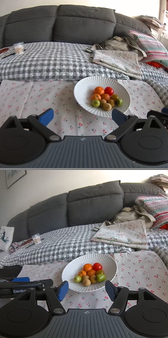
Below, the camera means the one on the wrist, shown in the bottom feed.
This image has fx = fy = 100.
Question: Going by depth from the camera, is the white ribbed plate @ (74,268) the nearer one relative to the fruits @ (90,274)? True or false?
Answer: False

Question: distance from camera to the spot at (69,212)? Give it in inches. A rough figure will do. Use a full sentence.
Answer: From where the picture was taken, the spot at (69,212) is about 38 inches away.

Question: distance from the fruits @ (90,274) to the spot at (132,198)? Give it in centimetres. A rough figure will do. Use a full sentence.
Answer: Measured in 3D, the distance from the fruits @ (90,274) to the spot at (132,198) is 87 centimetres.

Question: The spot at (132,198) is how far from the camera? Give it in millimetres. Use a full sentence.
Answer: Seen from the camera, the spot at (132,198) lies at a depth of 753 millimetres.

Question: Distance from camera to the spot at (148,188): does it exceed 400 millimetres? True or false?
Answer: True

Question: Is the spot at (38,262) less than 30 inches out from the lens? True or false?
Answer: True

